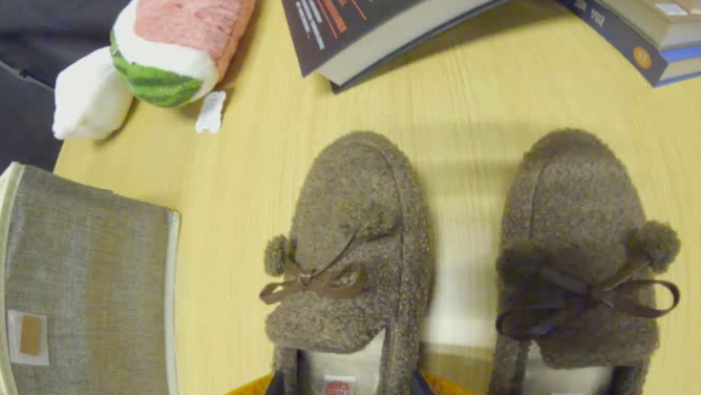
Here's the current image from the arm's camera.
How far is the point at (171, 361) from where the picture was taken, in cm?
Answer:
24.2 cm
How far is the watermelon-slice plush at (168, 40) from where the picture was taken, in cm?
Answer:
25.5 cm
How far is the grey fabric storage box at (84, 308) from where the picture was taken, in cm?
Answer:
17.6 cm
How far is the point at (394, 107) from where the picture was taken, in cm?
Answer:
25.8 cm
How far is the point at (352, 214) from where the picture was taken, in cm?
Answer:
17.0 cm
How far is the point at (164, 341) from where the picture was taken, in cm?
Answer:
24.4 cm
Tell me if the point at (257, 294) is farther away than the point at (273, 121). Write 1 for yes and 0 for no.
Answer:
0
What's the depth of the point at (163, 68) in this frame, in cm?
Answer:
25.6 cm
